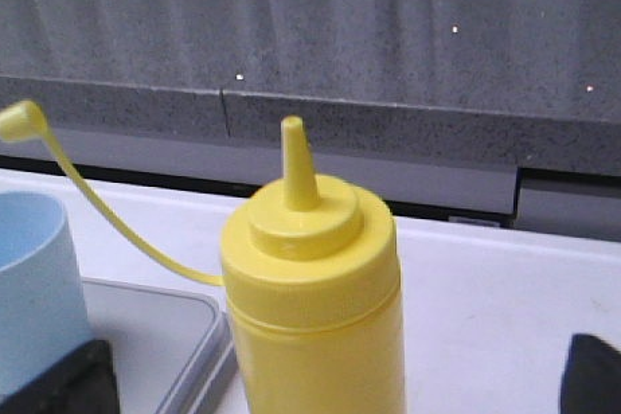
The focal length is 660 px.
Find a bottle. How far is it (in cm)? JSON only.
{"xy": [308, 249], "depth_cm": 20.7}
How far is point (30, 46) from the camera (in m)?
0.621
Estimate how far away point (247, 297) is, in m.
0.213
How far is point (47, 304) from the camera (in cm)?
30.9
